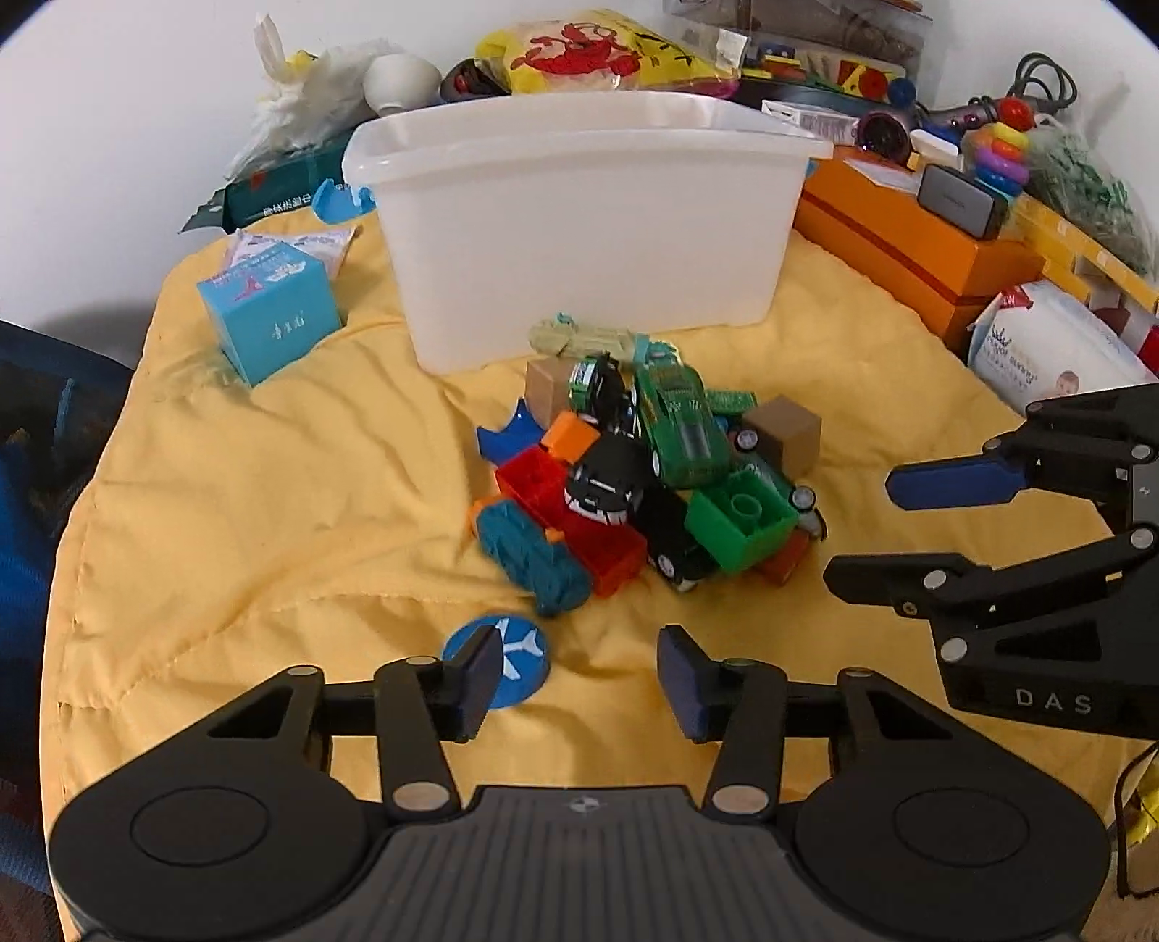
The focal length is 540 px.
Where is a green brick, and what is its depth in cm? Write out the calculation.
Position in the image: (738, 522)
Endpoints: (711, 486), (772, 554)
Apparent span = sqrt((772 - 711)^2 + (554 - 486)^2) = 91 px
Actual span: about 3.5 cm
Depth = focal length * actual span / apparent span = 540 * 3.5 / 91 = 20.8 cm
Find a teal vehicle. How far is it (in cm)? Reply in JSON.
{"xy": [532, 558], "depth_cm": 20.3}
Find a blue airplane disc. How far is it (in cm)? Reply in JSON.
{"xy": [519, 664], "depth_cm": 18.5}
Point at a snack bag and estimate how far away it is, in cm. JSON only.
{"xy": [600, 51], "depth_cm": 40.7}
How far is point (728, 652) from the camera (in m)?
0.20
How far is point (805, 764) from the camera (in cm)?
16.6
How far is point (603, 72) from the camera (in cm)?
41.8
